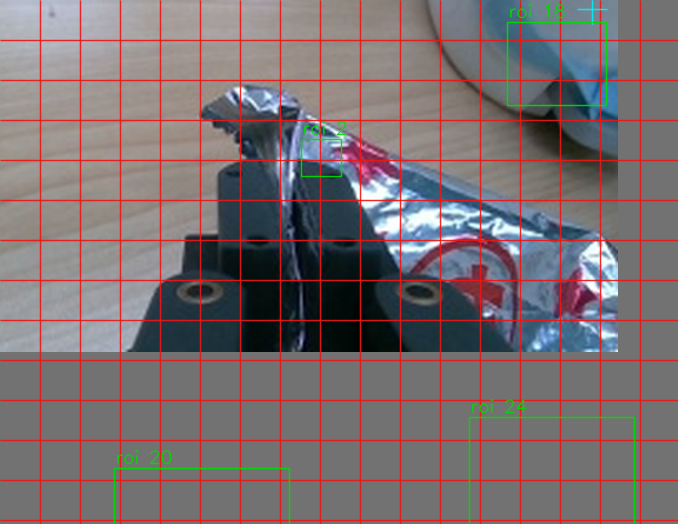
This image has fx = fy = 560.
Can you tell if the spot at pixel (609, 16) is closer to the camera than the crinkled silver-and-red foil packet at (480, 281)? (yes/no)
no
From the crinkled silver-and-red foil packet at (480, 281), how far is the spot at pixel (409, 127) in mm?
135
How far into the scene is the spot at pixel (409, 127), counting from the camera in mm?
275
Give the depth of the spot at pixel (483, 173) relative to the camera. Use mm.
272
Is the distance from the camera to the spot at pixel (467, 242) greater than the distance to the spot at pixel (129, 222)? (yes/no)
no
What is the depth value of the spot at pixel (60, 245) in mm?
169
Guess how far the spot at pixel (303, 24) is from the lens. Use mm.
300
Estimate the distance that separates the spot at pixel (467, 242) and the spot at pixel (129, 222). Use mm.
107
